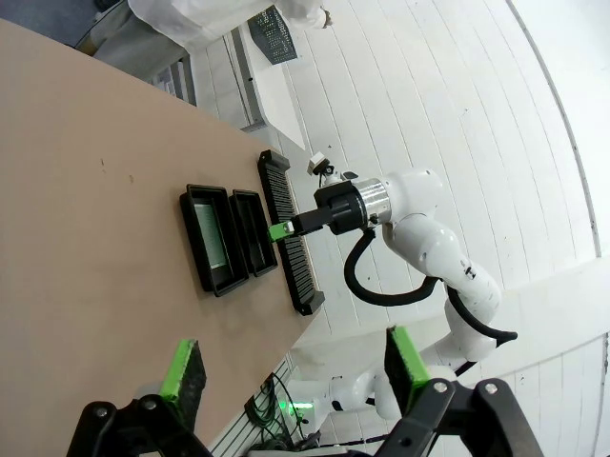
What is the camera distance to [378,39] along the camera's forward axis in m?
2.076

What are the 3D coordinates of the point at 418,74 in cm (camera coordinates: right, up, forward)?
(75.8, 103.9, 201.5)

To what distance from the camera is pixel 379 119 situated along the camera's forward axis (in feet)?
6.845

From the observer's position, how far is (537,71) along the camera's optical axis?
1773mm

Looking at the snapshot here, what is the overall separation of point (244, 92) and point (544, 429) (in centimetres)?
320.6

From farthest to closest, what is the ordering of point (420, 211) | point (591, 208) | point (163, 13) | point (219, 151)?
point (591, 208)
point (163, 13)
point (219, 151)
point (420, 211)

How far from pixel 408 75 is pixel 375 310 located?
5.051 feet

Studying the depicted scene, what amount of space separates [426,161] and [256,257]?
1.584m

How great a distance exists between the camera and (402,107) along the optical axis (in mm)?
2048

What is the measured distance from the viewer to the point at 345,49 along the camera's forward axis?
7.010ft

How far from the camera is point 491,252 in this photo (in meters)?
1.884

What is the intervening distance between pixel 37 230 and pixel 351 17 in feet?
8.130

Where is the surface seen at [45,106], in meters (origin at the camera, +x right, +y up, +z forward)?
(-0.302, 0.148, 0.302)

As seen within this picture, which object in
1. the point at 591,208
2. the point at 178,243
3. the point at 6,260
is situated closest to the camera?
the point at 6,260

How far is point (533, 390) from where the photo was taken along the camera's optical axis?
5.634ft

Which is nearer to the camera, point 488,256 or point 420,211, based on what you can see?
point 420,211

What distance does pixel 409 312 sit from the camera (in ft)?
6.610

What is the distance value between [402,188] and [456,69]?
1880 mm

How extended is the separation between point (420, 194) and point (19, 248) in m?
0.599

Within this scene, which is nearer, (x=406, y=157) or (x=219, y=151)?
(x=219, y=151)

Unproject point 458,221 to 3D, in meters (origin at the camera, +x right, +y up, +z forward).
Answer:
(0.943, 0.068, 1.949)

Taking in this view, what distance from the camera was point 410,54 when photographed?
2025 millimetres
